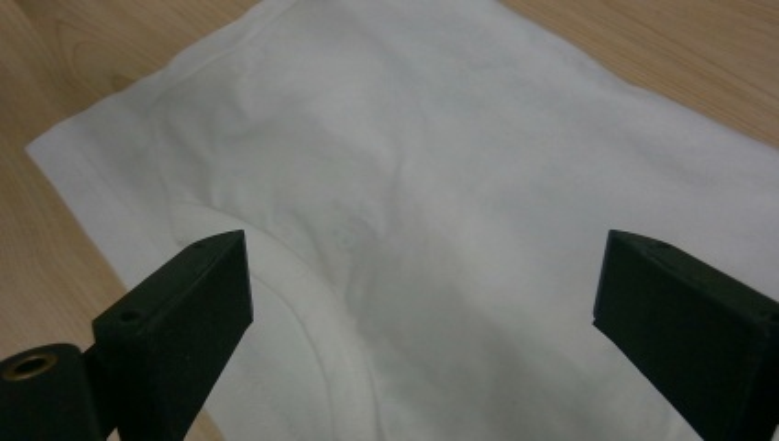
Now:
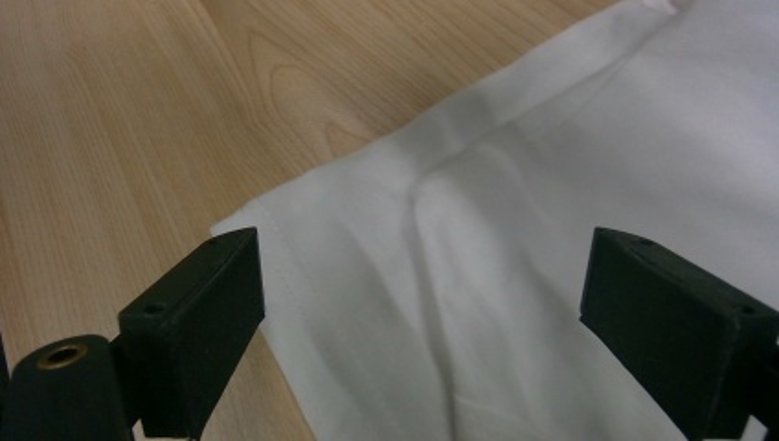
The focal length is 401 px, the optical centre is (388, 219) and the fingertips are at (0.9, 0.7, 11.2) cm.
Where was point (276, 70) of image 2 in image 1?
[78, 46]
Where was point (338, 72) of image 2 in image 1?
[125, 42]
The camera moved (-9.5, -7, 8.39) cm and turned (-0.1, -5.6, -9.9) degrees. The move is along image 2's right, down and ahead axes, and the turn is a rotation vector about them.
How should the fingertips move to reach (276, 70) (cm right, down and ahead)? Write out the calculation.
In image 1: (78, 46)
Lens distortion: small
With the camera's turn undone = (78, 46) rotated by (0.1, 5.6, 9.9) degrees = (167, 12)
Parallax in x = 167 − 276 = -109 px
Pixels from centre = 167 − 388 = -221 px
Depth = (focal length × move right − pixels from centre × move ahead) ÷ parallax = (401 × (-9.5) − (-221) × 8.39) ÷ (-109) = (-3809.5 − (-1854.19)) ÷ (-109) = -1955.31 ÷ (-109) = 17.9 cm
Right of the camera = (x − centre x) × depth ÷ focal length = (276 − 388) × 17.9 ÷ 401 = -5.0 cm
Down from the camera = (y − centre y) × depth ÷ focal length = (70 − 219) × 17.9 ÷ 401 = -6.7 cm
Offset = (right, down, depth) − fingertips = (-5.0, -6.7, 17.9) − (0.9, 0.7, 11.2) = (-5.9, -7.4, 6.7) cm
Would closing now pinch that exact spot? no
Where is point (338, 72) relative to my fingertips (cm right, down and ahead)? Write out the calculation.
In image 1: (125, 42)
Lens distortion: small
With the camera's turn undone = (125, 42) rotated by (0.1, 5.6, 9.9) degrees = (209, 13)
Parallax in x = 209 − 338 = -129 px
Pixels from centre = 209 − 388 = -179 px
Depth = (focal length × move right − pixels from centre × move ahead) ÷ parallax = (401 × (-9.5) − (-179) × 8.39) ÷ (-129) = (-3809.5 − (-1501.81)) ÷ (-129) = -2307.69 ÷ (-129) = 17.9 cm
Right of the camera = (x − centre x) × depth ÷ focal length = (338 − 388) × 17.9 ÷ 401 = -2.2 cm
Down from the camera = (y − centre y) × depth ÷ focal length = (72 − 219) × 17.9 ÷ 401 = -6.6 cm
Offset = (right, down, depth) − fingertips = (-2.2, -6.6, 17.9) − (0.9, 0.7, 11.2) = (-3.1, -7.3, 6.7) cm
Would closing now pinch that exact spot? no
